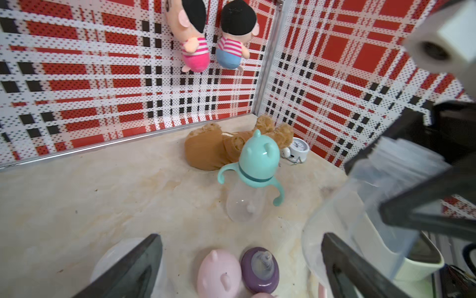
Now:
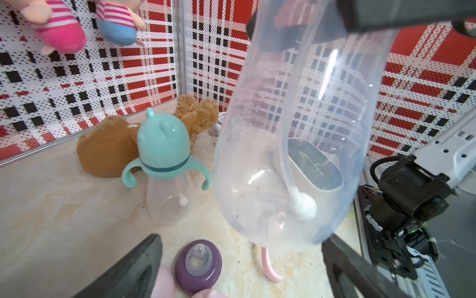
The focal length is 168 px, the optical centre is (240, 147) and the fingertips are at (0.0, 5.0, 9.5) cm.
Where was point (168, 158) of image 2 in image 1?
[260, 172]
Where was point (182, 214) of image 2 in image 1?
[249, 218]
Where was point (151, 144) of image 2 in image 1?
[253, 158]
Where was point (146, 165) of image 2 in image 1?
[243, 172]
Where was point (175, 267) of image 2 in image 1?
[241, 261]
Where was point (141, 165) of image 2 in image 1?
[237, 170]
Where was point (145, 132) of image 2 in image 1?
[252, 147]
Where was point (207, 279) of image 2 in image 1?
[266, 286]
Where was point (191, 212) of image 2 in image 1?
[256, 220]
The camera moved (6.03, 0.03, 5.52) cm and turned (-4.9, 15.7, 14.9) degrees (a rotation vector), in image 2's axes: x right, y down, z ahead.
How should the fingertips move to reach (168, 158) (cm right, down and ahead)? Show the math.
Match in image 1: (260, 172)
Lens distortion: small
Without the rotation = (260, 172) rotated by (4.9, -15.7, -14.9) degrees = (218, 158)
Disparity in x = 218 − 168 = 50 px
Pixels from centre = 218 − 240 = -22 px
Depth = (focal length × move right − pixels from centre × move ahead) ÷ disparity = (168 × 6.03 − (-22) × 5.52) ÷ 50 = (1013.04 − (-121.44)) ÷ 50 = 1134.48 ÷ 50 = 22.7 cm
Right of the camera = (x − centre x) × depth ÷ focal length = (168 − 240) × 22.7 ÷ 168 = -9.7 cm
Down from the camera = (y − centre y) × depth ÷ focal length = (158 − 147) × 22.7 ÷ 168 = 1.5 cm
Offset = (right, down, depth) − fingertips = (-9.7, 1.5, 22.7) − (0.0, 5.0, 9.5) = (-9.7, -3.5, 13.2) cm
If I closed now, would that point be between the fingertips? no
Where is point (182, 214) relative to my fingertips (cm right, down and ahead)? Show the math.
Match in image 1: (249, 218)
Lens distortion: small
Without the rotation = (249, 218) rotated by (4.9, -15.7, -14.9) degrees = (219, 204)
Disparity in x = 219 − 182 = 37 px
Pixels from centre = 219 − 240 = -21 px
Depth = (focal length × move right − pixels from centre × move ahead) ÷ disparity = (168 × 6.03 − (-21) × 5.52) ÷ 37 = (1013.04 − (-115.92)) ÷ 37 = 1128.96 ÷ 37 = 30.5 cm
Right of the camera ≈ -10.6 cm
Down from the camera ≈ 11.4 cm
Offset = (right, down, depth) − fingertips = (-10.6, 11.4, 30.5) − (0.0, 5.0, 9.5) = (-10.6, 6.4, 21.0) cm
If I closed now, would that point be between the fingertips? no
